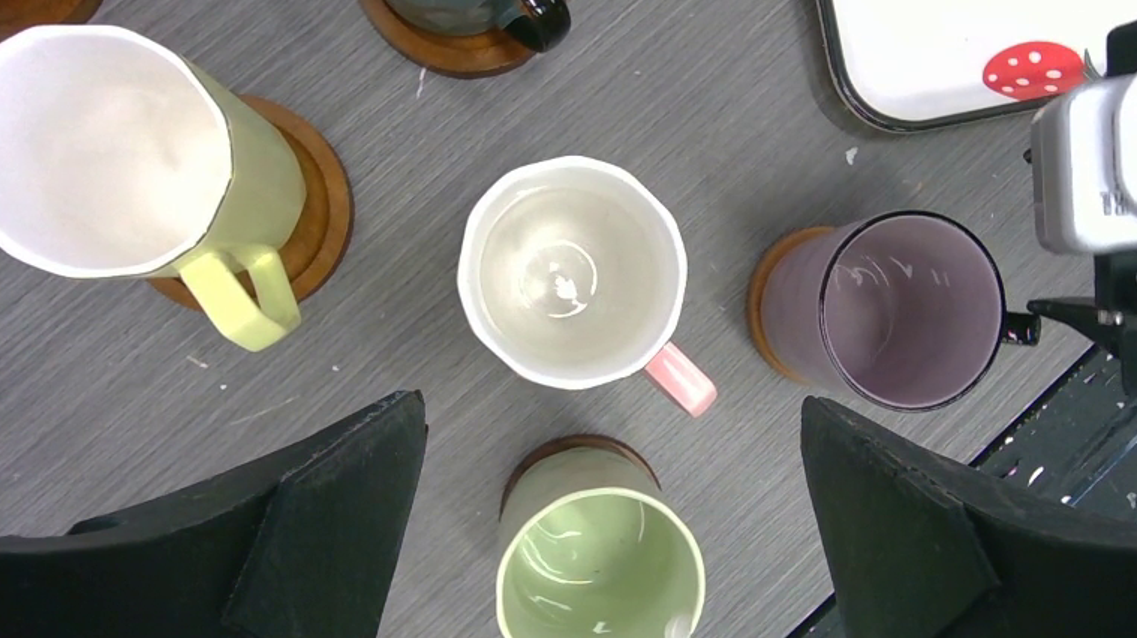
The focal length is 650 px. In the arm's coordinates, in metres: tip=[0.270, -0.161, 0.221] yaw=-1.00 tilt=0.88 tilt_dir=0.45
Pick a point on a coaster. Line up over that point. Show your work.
Coaster: at (465, 57)
Where the gripper would land: (581, 376)
Error right in the picture ≈ -0.051 m
Error up in the picture ≈ 0.155 m
Picture right, in the arm's axes = (cos(yaw), sin(yaw)) = (cos(-1.00), sin(-1.00)) = (0.540, -0.841)
Picture up, in the arm's axes = (-sin(yaw), cos(yaw)) = (0.841, 0.540)
Move = error right × picture right + error up × picture up = -0.051 × (0.540, -0.841) + 0.155 × (0.841, 0.540) = (0.103, 0.127) m
Goal = tip + move = (0.270, -0.161) + (0.103, 0.127) = (0.373, -0.034) m
Distance to move = √(0.103² + 0.127²) = 0.164 m
Lined up to begin with (within 0.02 m)? 0.164 ≥ 0.02, so no
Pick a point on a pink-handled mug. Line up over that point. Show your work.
Pink-handled mug: at (575, 259)
Where the gripper would land: (581, 376)
Error right in the picture ≈ 0.005 m
Error up in the picture ≈ 0.053 m
Picture right, in the arm's axes = (cos(yaw), sin(yaw)) = (cos(-1.00), sin(-1.00)) = (0.540, -0.841)
Picture up, in the arm's axes = (-sin(yaw), cos(yaw)) = (0.841, 0.540)
Move = error right × picture right + error up × picture up = 0.005 × (0.540, -0.841) + 0.053 × (0.841, 0.540) = (0.047, 0.024) m
Goal = tip + move = (0.270, -0.161) + (0.047, 0.024) = (0.317, -0.137) m
Distance to move = √(0.047² + 0.024²) = 0.053 m
Lined up to begin with (within 0.02 m)? 0.053 ≥ 0.02, so no
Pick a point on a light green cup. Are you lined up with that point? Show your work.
Light green cup: at (601, 566)
Where the gripper would land: (581, 376)
Error right in the picture ≈ 0.018 m
Error up in the picture ≈ -0.113 m
Picture right, in the arm's axes = (cos(yaw), sin(yaw)) = (cos(-1.00), sin(-1.00)) = (0.540, -0.841)
Picture up, in the arm's axes = (-sin(yaw), cos(yaw)) = (0.841, 0.540)
Move = error right × picture right + error up × picture up = 0.018 × (0.540, -0.841) + (-0.113) × (0.841, 0.540) = (-0.085, -0.076) m
Goal = tip + move = (0.270, -0.161) + (-0.085, -0.076) = (0.185, -0.237) m
Distance to move = √((-0.085)² + (-0.076)²) = 0.114 m
Lined up (within 0.02 m)? 0.114 ≥ 0.02, so no
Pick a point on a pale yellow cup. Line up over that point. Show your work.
Pale yellow cup: at (147, 180)
Where the gripper would land: (581, 376)
Error right in the picture ≈ -0.190 m
Error up in the picture ≈ 0.085 m
Picture right, in the arm's axes = (cos(yaw), sin(yaw)) = (cos(-1.00), sin(-1.00)) = (0.540, -0.841)
Picture up, in the arm's axes = (-sin(yaw), cos(yaw)) = (0.841, 0.540)
Move = error right × picture right + error up × picture up = -0.190 × (0.540, -0.841) + 0.085 × (0.841, 0.540) = (-0.031, 0.206) m
Goal = tip + move = (0.270, -0.161) + (-0.031, 0.206) = (0.239, 0.045) m
Distance to move = √((-0.031)² + 0.206²) = 0.208 m
Lined up to begin with (within 0.02 m)? 0.208 ≥ 0.02, so no
